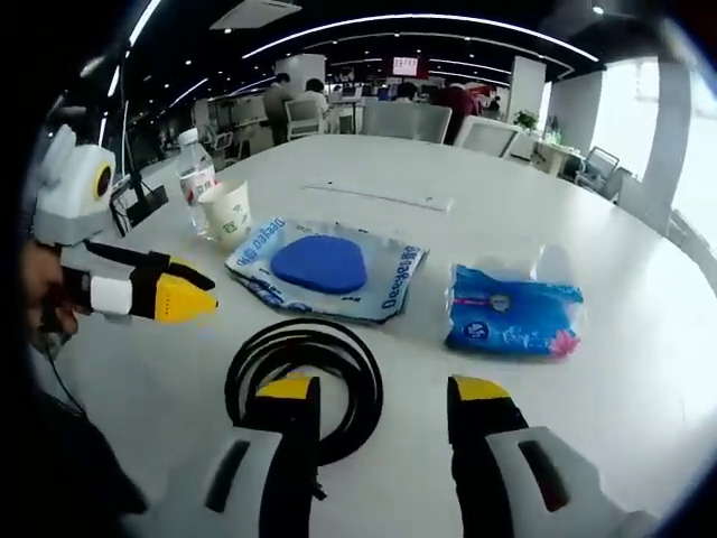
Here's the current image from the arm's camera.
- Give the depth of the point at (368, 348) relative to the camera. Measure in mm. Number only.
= 179
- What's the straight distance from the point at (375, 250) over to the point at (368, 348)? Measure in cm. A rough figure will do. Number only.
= 13
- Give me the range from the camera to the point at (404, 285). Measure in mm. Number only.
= 238
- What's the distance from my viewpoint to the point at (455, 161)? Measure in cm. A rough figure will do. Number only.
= 63
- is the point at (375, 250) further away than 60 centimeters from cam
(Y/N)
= N
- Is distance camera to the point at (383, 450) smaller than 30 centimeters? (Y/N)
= Y
